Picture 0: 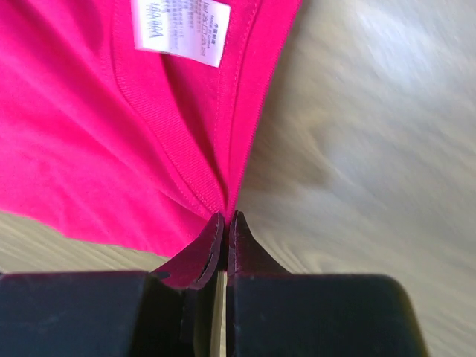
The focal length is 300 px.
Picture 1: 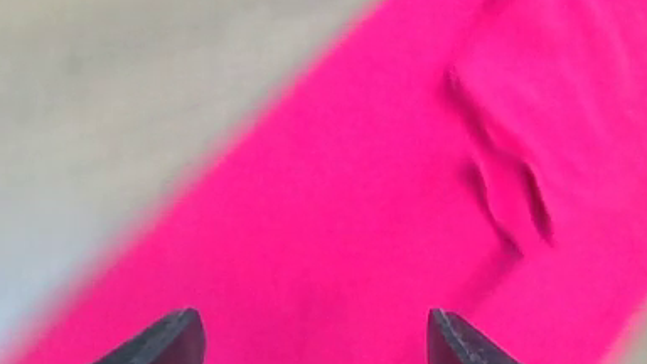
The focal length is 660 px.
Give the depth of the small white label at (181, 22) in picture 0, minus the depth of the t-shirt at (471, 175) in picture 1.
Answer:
-24.7 cm
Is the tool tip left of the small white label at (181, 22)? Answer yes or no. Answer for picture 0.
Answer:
no
